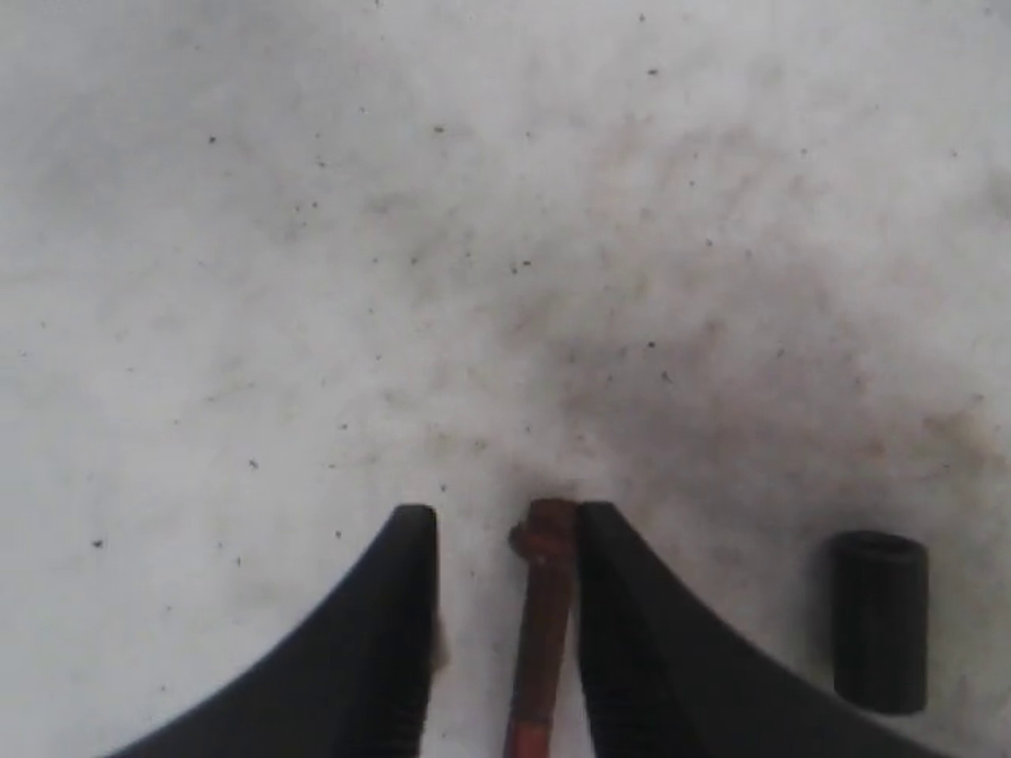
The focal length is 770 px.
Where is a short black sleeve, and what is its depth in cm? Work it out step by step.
Location: (880, 621)
Edge pixels: (877, 531), (877, 711)
Size in the image = 711 - 531 = 180 px
Real size ~ 3.6 cm
Distance from the camera = focal length * real size / size in the image = 770 * 3.6 / 180 = 15.4 cm
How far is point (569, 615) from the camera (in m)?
0.174
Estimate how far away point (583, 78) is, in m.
0.168
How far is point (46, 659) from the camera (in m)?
0.178
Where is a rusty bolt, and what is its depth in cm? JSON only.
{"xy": [541, 634], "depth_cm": 16.9}
